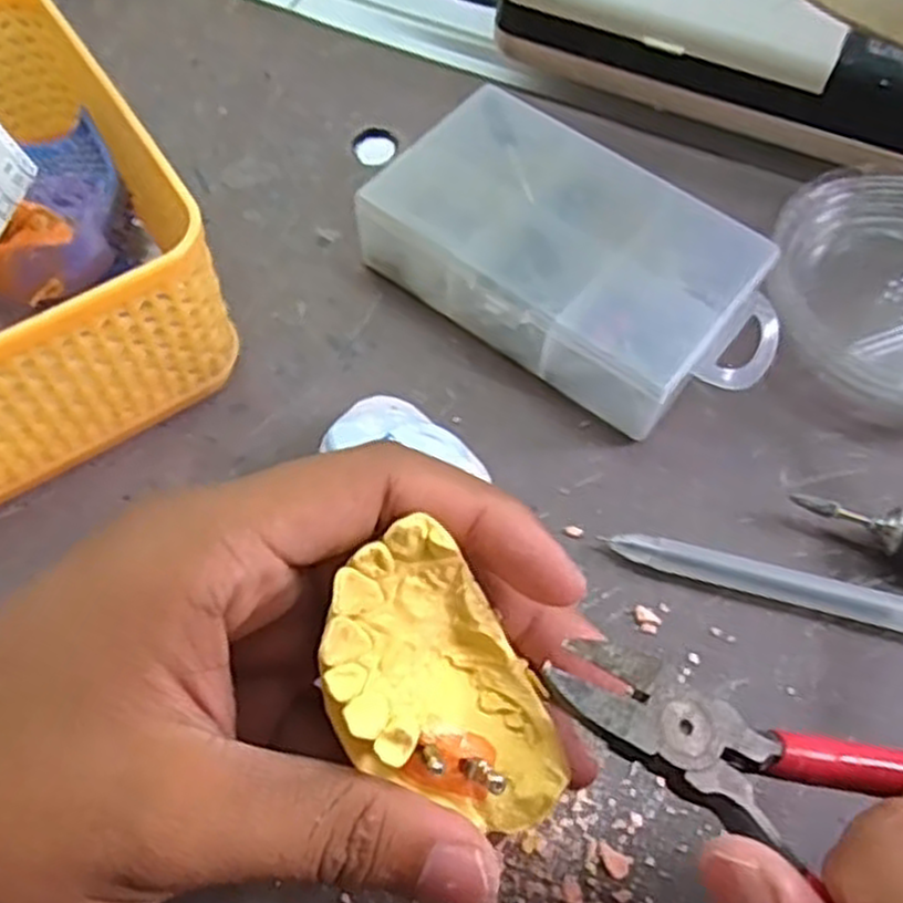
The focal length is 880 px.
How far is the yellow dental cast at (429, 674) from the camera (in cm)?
17.2
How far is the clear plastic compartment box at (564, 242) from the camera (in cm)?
28.7
